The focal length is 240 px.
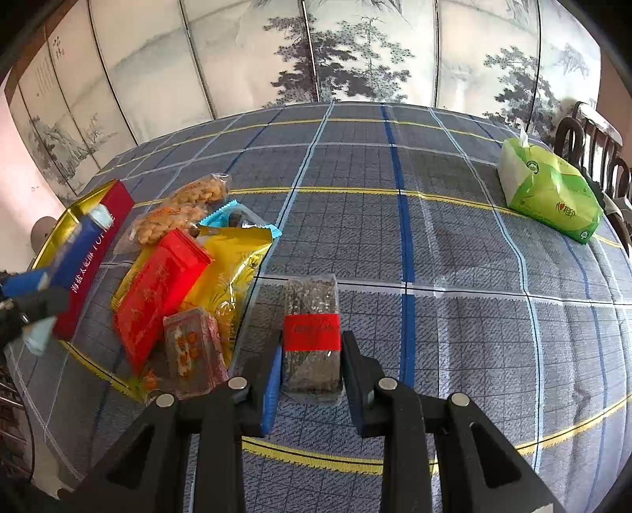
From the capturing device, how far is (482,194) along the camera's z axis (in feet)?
0.664

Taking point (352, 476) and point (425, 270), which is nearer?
point (352, 476)

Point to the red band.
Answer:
(312,332)

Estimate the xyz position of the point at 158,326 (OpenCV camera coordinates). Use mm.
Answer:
(-103, 36, 138)

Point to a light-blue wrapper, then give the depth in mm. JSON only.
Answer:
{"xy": [237, 217], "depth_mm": 182}

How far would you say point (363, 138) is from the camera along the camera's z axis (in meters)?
0.294

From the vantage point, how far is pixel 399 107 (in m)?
0.384

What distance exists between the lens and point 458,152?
0.260m

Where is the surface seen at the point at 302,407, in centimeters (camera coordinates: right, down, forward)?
(-0.5, 7.3, 11.8)

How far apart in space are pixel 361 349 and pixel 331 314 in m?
0.038

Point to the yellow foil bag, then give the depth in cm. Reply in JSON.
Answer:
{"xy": [233, 268], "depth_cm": 14.9}

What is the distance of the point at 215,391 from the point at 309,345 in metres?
0.047

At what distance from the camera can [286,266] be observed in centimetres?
17.5

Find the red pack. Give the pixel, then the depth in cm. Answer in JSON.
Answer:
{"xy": [158, 292], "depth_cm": 14.4}

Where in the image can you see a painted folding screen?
(336, 51)

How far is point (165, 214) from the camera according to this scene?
0.190 m

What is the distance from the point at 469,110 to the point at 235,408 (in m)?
1.203

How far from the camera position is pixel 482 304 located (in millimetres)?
134

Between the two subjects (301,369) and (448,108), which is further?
(448,108)

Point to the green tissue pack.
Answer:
(553, 193)

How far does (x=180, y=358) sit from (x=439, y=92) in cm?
114.7

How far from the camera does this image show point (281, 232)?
0.649 feet
